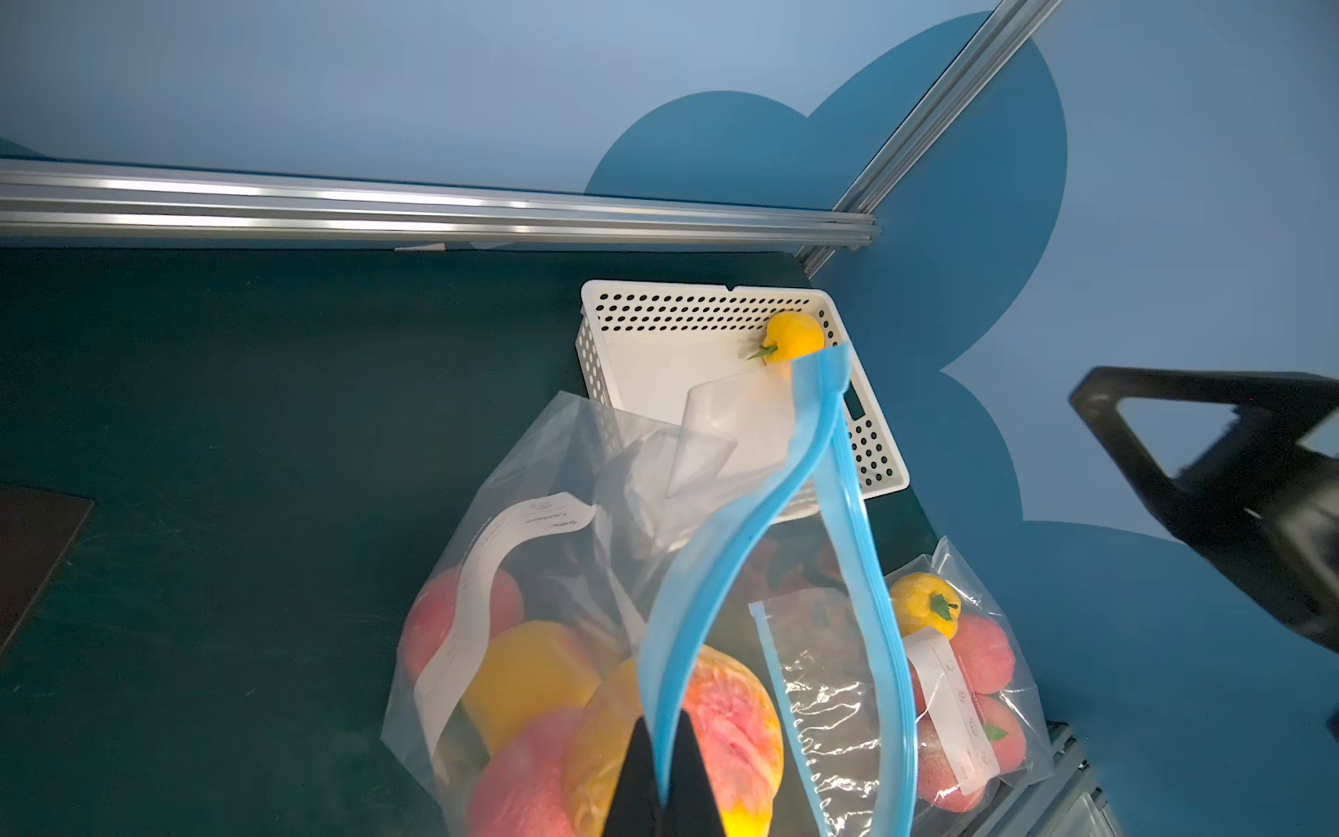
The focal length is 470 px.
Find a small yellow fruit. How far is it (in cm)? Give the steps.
Pixel: (793, 335)
Edge pixels: (762, 343), (820, 324)
Size in the image = sqrt((820 - 762)^2 + (343 - 324)^2) = 61 px
Physical size: about 7.0 cm
Distance = focal length * physical size / size in the image = 470 * 7.0 / 61 = 53.9 cm
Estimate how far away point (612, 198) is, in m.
0.519
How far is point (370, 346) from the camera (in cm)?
41.2
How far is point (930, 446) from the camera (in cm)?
64.8
